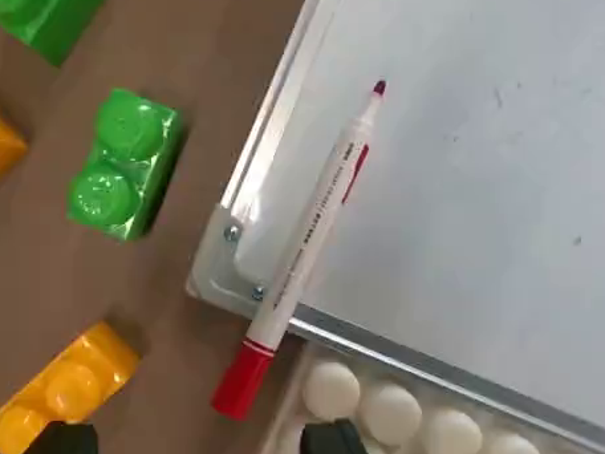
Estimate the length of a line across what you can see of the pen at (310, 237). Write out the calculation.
Real size ≈ 16.4 cm
Edge pixels: (225, 414), (384, 85)
Size in pixels = √((384 - 225)² + (414 - 85)²) = 365 px
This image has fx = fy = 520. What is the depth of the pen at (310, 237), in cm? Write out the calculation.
Depth = focal length · real size / size in pixels = 520 · 16.4 / 365 = 23.4 cm
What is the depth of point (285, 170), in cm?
24.0
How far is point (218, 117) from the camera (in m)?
0.26
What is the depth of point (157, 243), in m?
0.27
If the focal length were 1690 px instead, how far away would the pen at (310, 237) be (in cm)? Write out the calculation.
Depth = focal length · real size / size in pixels = 1690 · 16.4 / 365 = 75.9 cm
